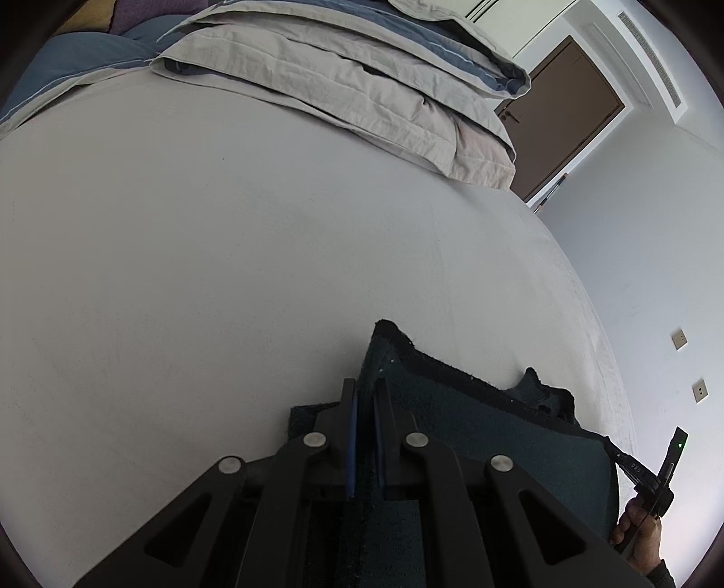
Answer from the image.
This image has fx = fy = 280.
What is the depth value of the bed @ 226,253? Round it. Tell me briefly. In camera coordinates, the bed @ 226,253 has a depth of 14 cm.
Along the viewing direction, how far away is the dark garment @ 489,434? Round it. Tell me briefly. The distance between the lens and the dark garment @ 489,434 is 16 cm.
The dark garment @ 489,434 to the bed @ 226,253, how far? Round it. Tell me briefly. distance from the dark garment @ 489,434 to the bed @ 226,253 is roughly 20 cm
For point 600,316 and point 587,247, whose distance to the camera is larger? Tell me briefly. Comparing point 600,316 with point 587,247, the object at greater depth is point 587,247.
